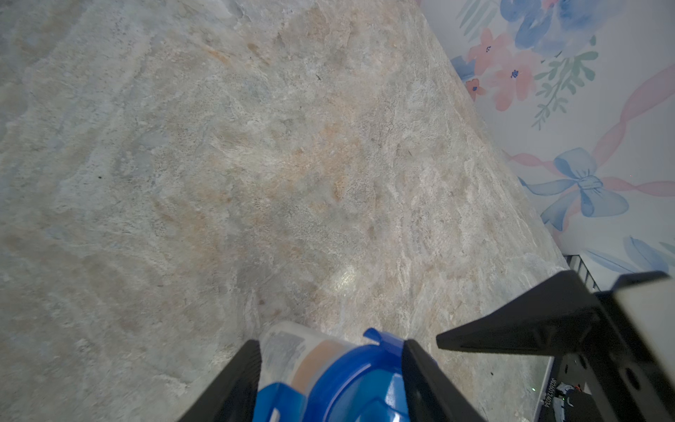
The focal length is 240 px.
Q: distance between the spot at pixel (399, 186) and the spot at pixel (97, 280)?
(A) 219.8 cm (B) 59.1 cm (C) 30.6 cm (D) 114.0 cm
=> (C) 30.6 cm
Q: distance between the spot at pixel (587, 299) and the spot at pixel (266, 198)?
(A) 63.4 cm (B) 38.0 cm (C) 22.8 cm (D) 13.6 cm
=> (C) 22.8 cm
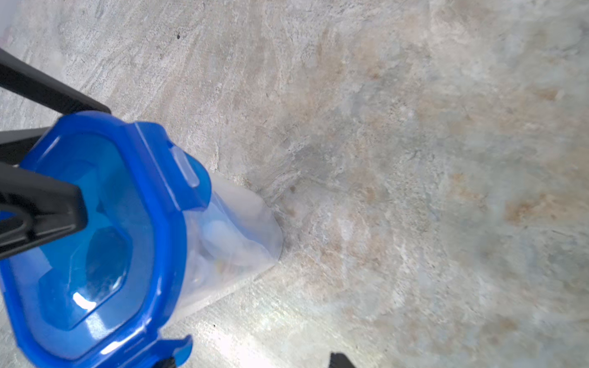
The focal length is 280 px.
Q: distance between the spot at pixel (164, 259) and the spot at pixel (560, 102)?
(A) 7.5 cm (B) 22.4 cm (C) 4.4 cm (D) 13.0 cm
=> (B) 22.4 cm
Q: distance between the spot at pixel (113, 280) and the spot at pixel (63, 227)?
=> 2.3 cm
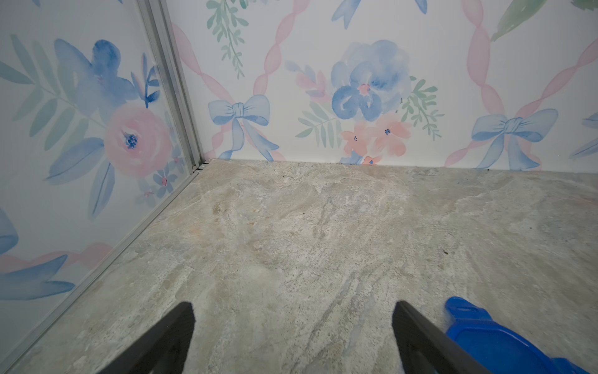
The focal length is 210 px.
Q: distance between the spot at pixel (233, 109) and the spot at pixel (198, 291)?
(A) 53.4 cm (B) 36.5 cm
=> (B) 36.5 cm
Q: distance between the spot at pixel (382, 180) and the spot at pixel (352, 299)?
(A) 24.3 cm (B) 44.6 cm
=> (A) 24.3 cm
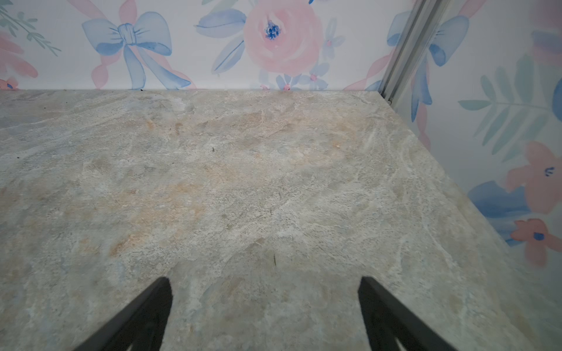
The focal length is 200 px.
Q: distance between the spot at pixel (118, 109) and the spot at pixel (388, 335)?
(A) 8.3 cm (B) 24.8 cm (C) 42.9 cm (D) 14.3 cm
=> (C) 42.9 cm
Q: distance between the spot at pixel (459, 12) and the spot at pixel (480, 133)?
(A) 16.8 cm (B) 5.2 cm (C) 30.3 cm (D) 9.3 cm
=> (A) 16.8 cm
